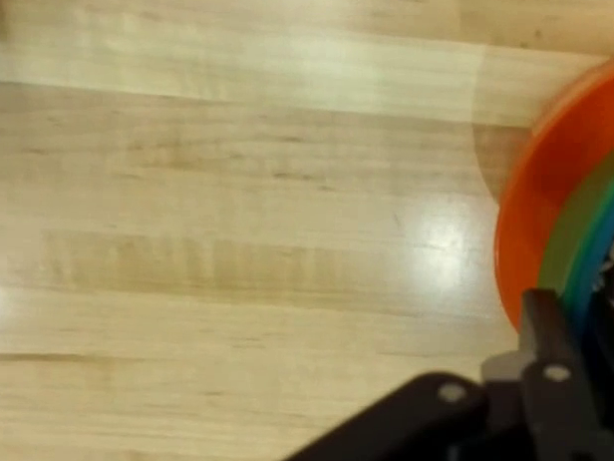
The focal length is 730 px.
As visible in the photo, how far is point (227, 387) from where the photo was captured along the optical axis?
0.996 feet

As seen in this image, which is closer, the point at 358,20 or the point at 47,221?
the point at 358,20

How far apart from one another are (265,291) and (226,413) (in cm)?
6.2

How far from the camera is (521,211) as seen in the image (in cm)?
21.5

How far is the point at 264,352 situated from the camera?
29.5 centimetres

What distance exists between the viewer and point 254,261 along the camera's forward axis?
0.911 ft

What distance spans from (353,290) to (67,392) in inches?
4.86

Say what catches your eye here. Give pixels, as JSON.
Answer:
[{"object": "orange bowl", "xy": [532, 232]}]

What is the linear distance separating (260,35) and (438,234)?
9.1 centimetres

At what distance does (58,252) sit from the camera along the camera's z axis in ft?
0.935

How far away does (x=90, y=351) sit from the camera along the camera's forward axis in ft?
0.991

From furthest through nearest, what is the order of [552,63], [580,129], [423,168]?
[423,168], [552,63], [580,129]

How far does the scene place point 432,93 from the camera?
0.243 metres

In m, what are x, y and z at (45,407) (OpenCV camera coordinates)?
(-0.103, 0.072, 0.315)

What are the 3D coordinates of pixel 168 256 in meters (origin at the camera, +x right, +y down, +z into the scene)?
(-0.049, 0.010, 0.281)

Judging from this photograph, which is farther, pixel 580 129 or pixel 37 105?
pixel 37 105

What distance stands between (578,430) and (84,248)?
221 millimetres

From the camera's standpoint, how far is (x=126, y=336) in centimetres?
29.7
